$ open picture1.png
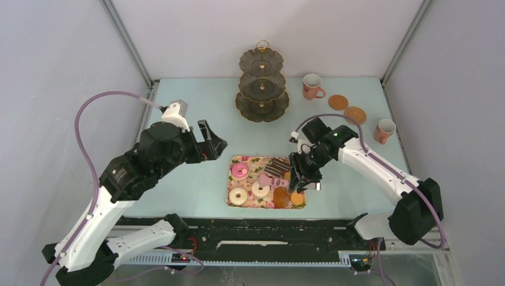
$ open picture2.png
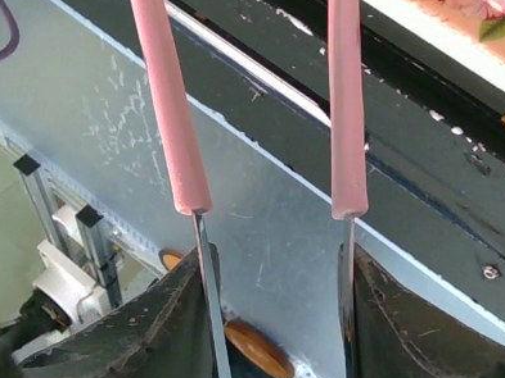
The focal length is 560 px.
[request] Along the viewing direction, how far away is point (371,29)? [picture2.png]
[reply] Looking through the camera, point (371,29) is about 28.1 centimeters away.
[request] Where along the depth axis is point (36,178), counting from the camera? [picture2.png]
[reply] Relative to the camera, point (36,178) sits at a depth of 81.0 centimeters.
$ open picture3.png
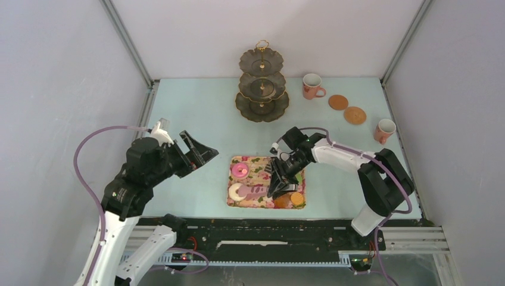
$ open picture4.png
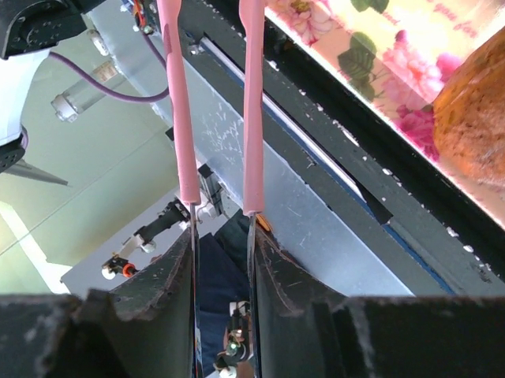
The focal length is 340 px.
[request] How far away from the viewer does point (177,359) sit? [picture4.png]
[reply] The camera sees point (177,359) at a depth of 7.7 centimeters.
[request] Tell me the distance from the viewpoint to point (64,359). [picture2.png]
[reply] The distance from the camera to point (64,359) is 7.2 centimeters.
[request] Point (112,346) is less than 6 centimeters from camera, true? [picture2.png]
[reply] no
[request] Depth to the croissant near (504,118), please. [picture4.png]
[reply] The estimated depth of the croissant near (504,118) from the camera is 11.3 centimeters.
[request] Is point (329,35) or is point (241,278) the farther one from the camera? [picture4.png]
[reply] Of point (329,35) and point (241,278), the more distant from the viewpoint is point (241,278).
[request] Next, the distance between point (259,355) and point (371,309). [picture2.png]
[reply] Straight-line distance, point (259,355) to point (371,309): 65.3 centimeters.
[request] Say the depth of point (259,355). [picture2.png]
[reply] Point (259,355) is at a depth of 71.6 centimeters.
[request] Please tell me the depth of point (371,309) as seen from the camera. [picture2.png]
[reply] Relative to the camera, point (371,309) sits at a depth of 9.3 centimeters.
